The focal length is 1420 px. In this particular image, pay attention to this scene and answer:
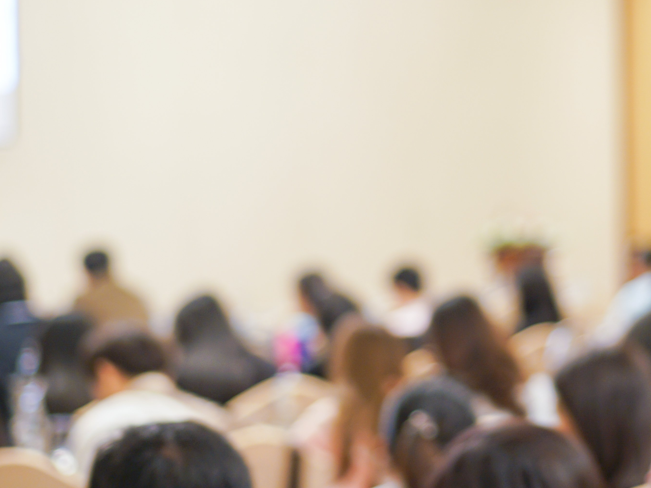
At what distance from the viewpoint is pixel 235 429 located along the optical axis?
5.37 m

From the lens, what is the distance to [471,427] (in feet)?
9.88

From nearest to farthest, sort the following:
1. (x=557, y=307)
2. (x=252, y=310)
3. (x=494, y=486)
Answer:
(x=494, y=486)
(x=557, y=307)
(x=252, y=310)

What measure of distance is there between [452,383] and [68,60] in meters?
9.80

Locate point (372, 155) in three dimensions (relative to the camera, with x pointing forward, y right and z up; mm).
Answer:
(13999, 469, 872)

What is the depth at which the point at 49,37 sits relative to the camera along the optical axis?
12760 millimetres

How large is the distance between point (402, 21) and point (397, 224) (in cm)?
203

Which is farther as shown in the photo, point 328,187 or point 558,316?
point 328,187

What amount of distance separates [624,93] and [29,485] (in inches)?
478

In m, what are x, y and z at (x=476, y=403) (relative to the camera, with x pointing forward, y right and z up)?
(4.93, 0.52, -0.55)

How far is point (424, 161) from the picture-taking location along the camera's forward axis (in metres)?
14.2

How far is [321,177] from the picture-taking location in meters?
13.8

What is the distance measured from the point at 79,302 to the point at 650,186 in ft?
27.3

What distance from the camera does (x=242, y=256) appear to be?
13.4m

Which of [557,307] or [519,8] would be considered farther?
[519,8]

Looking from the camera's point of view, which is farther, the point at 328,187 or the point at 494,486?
the point at 328,187

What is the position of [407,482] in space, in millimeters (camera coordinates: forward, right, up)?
(3351, 192, -559)

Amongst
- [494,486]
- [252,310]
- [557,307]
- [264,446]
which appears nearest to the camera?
[494,486]

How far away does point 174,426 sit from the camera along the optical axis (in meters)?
2.09

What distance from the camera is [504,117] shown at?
14523 millimetres

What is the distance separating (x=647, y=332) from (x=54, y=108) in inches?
348

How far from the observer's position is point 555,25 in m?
14.6

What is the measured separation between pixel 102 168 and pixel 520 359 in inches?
310
